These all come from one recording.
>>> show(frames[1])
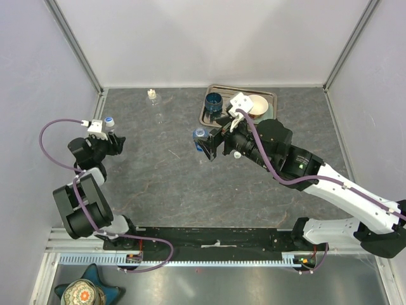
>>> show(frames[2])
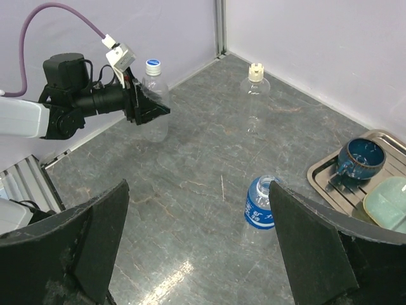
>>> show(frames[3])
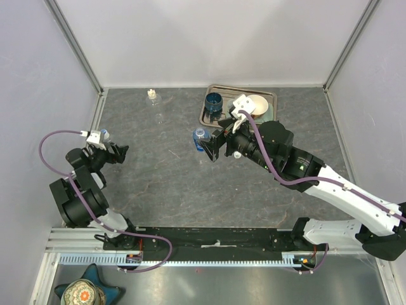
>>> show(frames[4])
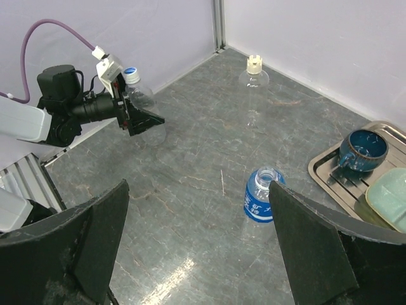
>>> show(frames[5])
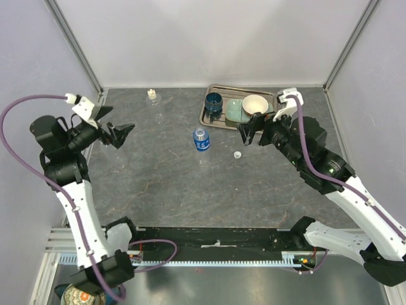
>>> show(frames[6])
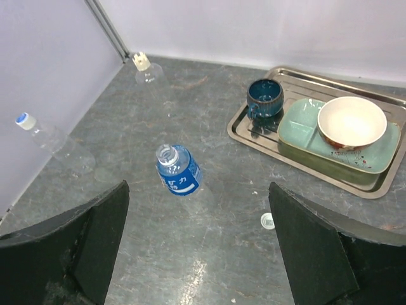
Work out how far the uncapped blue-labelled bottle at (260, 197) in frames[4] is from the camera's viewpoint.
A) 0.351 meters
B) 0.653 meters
A
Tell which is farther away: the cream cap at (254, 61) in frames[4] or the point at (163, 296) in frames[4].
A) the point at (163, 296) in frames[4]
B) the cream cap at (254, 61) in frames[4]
B
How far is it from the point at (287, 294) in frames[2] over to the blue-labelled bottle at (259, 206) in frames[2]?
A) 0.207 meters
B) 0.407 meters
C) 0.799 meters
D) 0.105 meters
A
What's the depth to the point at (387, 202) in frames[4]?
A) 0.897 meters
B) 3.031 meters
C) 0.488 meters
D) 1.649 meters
C
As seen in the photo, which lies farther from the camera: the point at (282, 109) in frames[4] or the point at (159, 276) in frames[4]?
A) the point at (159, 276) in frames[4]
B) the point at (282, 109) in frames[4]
B
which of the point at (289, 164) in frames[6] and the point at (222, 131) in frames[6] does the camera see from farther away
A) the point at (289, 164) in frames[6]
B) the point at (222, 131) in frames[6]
B
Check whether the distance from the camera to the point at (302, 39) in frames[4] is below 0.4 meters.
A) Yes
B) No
B
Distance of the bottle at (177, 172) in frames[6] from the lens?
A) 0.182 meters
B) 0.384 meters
B
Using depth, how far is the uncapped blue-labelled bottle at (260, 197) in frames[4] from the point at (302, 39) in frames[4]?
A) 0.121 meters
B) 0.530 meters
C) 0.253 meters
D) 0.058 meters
B
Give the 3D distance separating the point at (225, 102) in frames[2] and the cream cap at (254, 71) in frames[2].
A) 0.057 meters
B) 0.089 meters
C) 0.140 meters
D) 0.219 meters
D
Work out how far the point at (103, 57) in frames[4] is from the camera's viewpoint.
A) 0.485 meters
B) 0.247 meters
A
